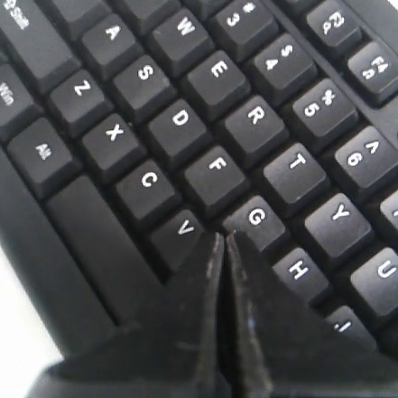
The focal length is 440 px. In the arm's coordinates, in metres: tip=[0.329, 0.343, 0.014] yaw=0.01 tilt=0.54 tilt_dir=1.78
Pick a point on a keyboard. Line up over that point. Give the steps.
Keyboard: at (202, 100)
Spot straight below the gripper: (226, 285)
Error right in the picture ≈ -0.008 m
Error up in the picture ≈ 0.055 m
Picture right, in the arm's axes = (cos(yaw), sin(yaw)) = (cos(0.01), sin(0.01)) = (1.000, 0.010)
Picture up, in the arm's axes = (-sin(yaw), cos(yaw)) = (-0.010, 1.000)
Move = error right × picture right + error up × picture up = -0.008 × (1.000, 0.010) + 0.055 × (-0.010, 1.000) = (-0.009, 0.055) m
Goal = tip + move = (0.329, 0.343) + (-0.009, 0.055) = (0.320, 0.398) m
Length of the move = √((-0.009)² + 0.055²) = 0.056 m
Already lined up (within 0.02 m)? 0.056 ≥ 0.02, so no
